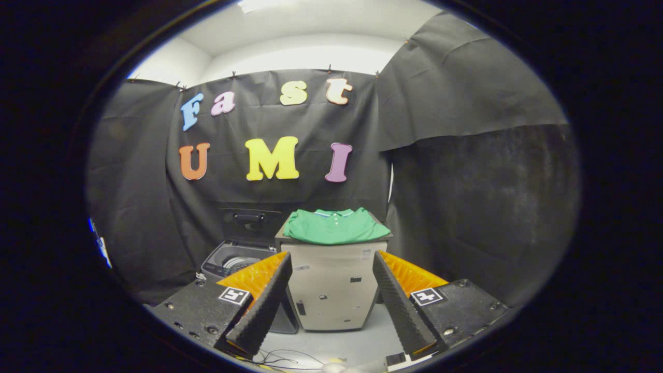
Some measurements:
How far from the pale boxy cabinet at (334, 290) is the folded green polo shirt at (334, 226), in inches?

12 in

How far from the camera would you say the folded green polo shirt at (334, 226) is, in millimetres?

546 mm

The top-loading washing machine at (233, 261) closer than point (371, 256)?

no

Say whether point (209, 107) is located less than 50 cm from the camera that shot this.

no

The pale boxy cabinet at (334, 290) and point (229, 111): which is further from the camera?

point (229, 111)

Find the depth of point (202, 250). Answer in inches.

39 in

